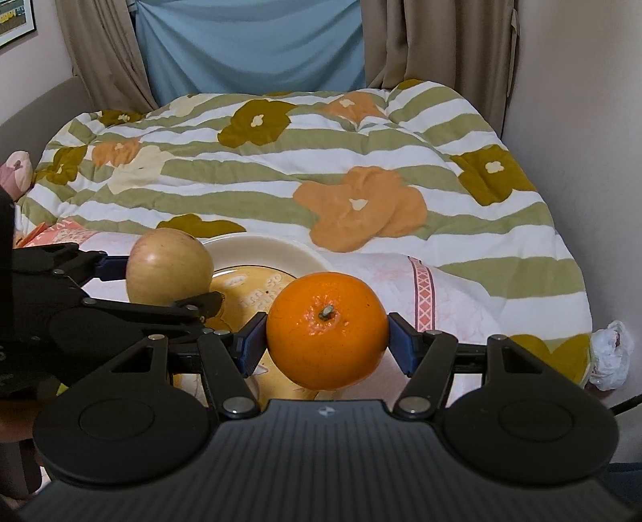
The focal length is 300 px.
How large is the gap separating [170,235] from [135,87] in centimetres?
154.1

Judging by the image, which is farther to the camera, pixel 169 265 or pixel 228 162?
pixel 228 162

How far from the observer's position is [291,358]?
0.380ft

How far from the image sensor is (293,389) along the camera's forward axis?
0.198m

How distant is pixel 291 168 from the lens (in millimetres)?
721

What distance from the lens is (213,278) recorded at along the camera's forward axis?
0.892 feet

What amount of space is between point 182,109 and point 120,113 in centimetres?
48.1

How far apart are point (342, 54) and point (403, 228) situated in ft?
3.409

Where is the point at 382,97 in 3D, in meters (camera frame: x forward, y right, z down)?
(1.033, 0.222, -0.570)

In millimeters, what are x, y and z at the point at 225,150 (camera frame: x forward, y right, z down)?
(811, -289, -280)

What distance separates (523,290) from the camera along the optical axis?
41.7 centimetres

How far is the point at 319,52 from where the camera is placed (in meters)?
1.171

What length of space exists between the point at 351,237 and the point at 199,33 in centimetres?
133.6

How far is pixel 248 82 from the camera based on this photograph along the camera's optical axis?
1.289 m

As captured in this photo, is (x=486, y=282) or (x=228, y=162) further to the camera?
(x=228, y=162)

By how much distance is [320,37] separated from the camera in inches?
43.89

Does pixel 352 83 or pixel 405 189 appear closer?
pixel 405 189

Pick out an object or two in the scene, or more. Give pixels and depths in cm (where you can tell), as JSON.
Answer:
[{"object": "striped flower quilt", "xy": [281, 160], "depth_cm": 73.7}, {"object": "white bag", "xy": [612, 353]}]
